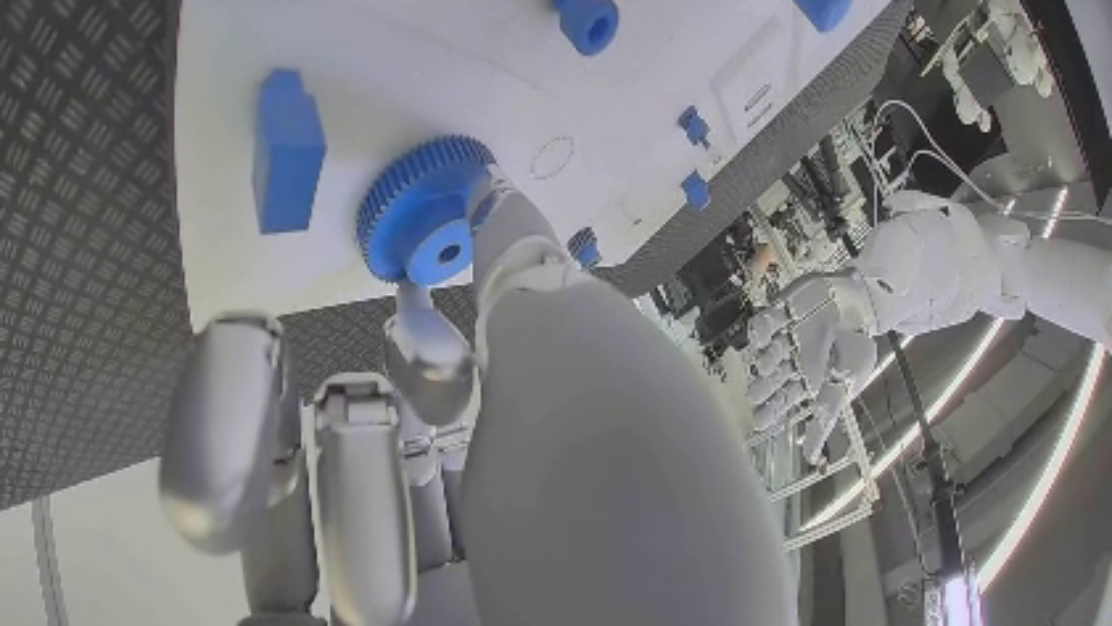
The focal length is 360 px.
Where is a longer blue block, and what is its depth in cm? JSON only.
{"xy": [289, 149], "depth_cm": 5.7}
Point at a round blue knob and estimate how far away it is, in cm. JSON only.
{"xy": [590, 17], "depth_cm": 6.7}
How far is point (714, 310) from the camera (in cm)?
164.4
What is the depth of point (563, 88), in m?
0.120
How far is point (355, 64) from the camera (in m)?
0.075
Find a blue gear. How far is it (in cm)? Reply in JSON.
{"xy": [413, 225], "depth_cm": 11.9}
